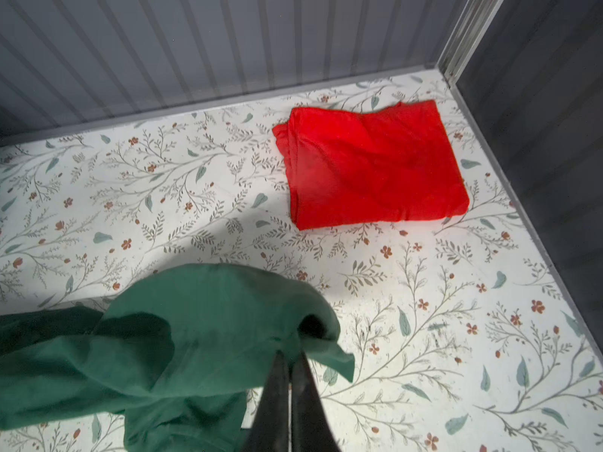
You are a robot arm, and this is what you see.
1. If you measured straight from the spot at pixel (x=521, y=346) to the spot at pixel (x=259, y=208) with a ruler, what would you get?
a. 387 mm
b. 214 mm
a
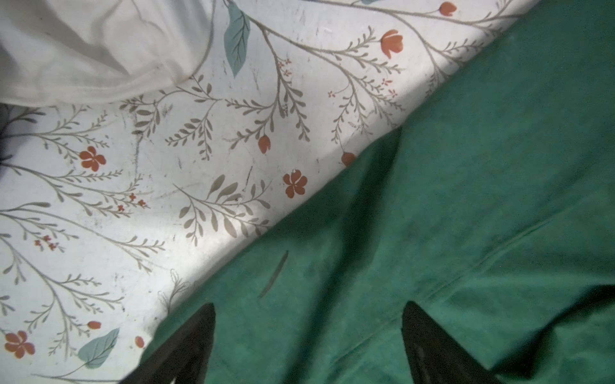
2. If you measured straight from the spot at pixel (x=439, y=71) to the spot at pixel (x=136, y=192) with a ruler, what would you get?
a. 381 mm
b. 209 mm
b
